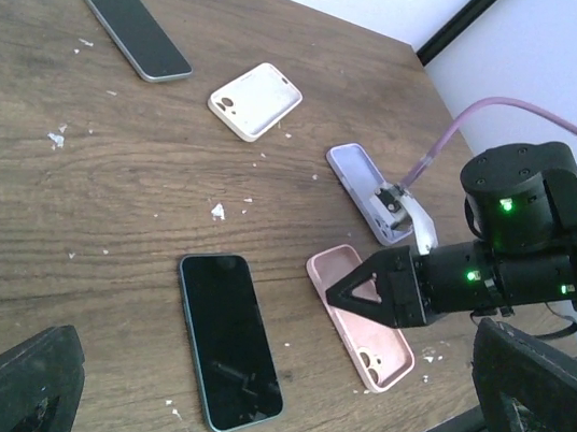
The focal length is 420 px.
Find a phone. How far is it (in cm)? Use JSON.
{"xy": [270, 407], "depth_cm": 34.9}
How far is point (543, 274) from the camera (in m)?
0.304
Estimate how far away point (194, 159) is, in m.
0.452
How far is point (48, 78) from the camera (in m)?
0.406
